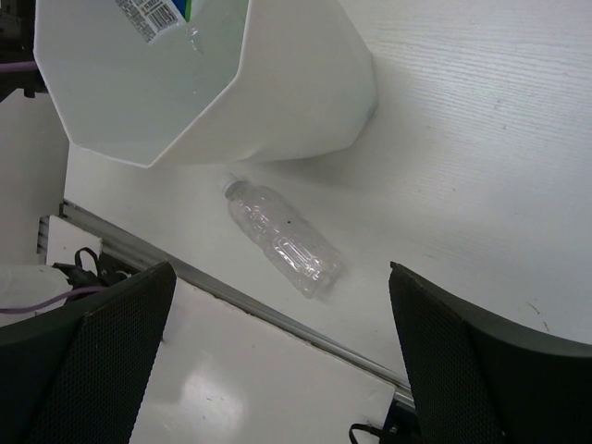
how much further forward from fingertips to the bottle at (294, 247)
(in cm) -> ~19.3 centimetres
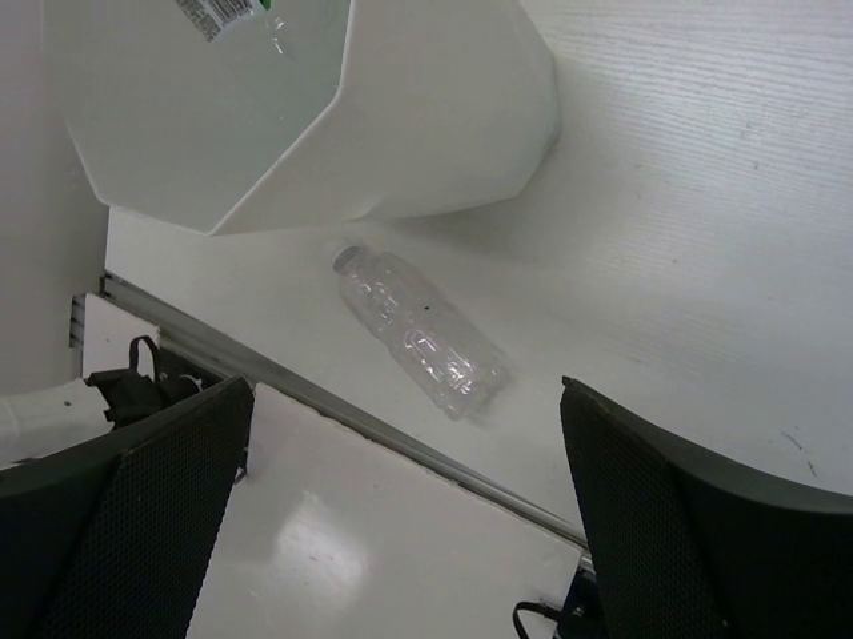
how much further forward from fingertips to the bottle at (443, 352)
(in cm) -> ~19.3 centimetres
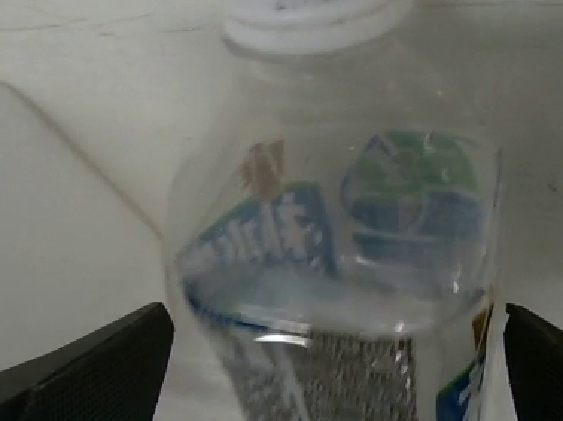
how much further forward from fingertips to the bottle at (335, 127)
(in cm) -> ~3.1 centimetres
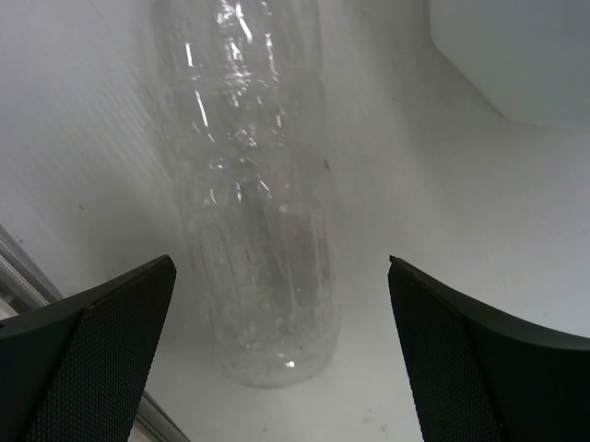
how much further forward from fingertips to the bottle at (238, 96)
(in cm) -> ~6.9 centimetres
